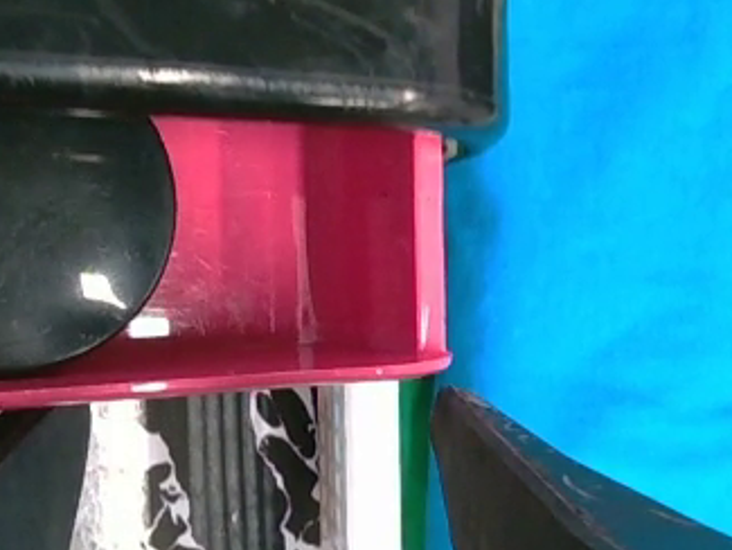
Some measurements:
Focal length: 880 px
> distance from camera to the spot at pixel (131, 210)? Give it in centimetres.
Roughly 11.1 centimetres.
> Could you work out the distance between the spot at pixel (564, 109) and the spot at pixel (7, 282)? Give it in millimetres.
Roughly 181 millimetres.
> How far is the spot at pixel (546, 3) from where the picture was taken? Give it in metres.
Roughly 0.257 metres.
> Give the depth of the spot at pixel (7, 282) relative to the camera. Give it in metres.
Roughly 0.104 metres.
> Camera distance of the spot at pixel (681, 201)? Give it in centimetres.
Roughly 26.0 centimetres.
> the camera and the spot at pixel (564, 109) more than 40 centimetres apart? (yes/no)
No.
